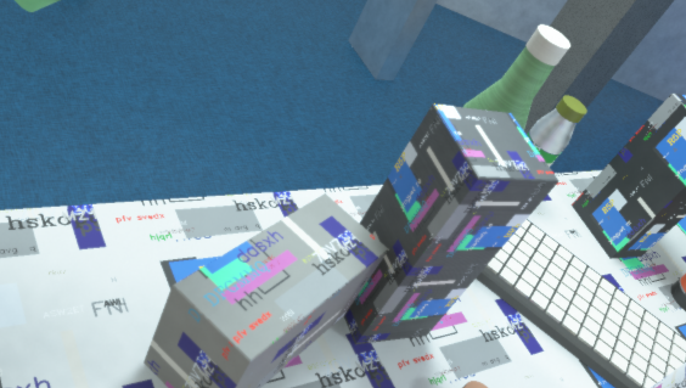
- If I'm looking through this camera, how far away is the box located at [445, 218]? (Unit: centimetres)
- 43.7 cm
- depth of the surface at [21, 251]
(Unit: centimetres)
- 47.3 cm
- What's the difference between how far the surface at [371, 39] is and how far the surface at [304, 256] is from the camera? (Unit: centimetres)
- 212.6 cm
